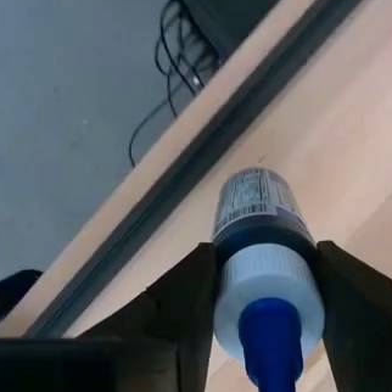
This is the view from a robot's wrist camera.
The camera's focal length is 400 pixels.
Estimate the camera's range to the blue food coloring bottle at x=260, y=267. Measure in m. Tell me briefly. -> Estimated at 0.087 meters.
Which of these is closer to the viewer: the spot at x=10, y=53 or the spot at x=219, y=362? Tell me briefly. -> The spot at x=219, y=362, I think.
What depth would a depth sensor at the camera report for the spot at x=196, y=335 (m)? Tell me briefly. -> I'd say 0.063 meters.
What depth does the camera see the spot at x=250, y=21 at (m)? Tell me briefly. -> It's roughly 0.561 meters from the lens.
